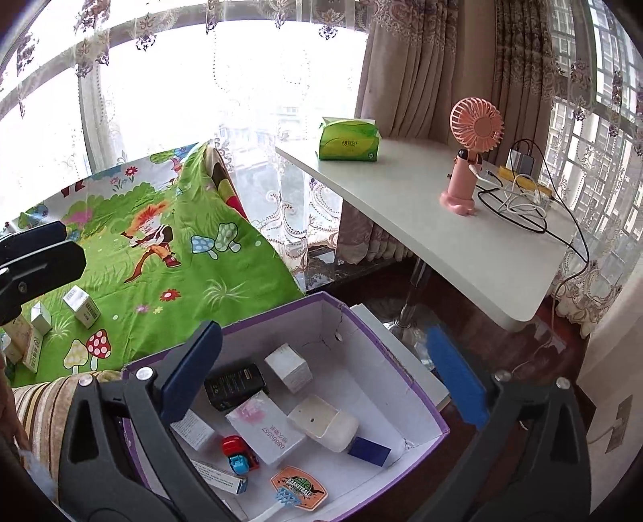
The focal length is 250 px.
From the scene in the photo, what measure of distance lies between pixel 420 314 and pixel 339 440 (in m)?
0.889

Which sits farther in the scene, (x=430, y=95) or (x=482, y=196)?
(x=430, y=95)

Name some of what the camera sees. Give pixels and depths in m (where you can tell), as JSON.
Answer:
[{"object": "orange badge", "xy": [298, 487]}, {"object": "pink-white carton", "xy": [265, 427], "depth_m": 0.239}, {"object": "purple box", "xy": [414, 397], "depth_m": 0.223}]

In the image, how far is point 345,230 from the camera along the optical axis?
1045 millimetres

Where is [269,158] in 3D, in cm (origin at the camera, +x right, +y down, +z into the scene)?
(-18.2, -29.7, 75.2)

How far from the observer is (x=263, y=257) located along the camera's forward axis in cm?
36.1

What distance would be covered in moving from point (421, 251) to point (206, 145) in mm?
506

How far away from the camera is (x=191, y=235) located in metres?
0.385

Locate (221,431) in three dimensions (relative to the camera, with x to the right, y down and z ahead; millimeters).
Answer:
(-142, 249, 248)

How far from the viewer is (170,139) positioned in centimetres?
59.2

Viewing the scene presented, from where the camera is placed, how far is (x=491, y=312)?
20.6 cm

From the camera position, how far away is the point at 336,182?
413mm

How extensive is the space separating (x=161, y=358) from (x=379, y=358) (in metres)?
0.267

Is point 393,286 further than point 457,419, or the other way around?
point 393,286

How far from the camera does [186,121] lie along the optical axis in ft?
1.916

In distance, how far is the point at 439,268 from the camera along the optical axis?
261mm

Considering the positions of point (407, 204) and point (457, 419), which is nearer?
point (407, 204)

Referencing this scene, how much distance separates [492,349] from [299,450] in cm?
115.5
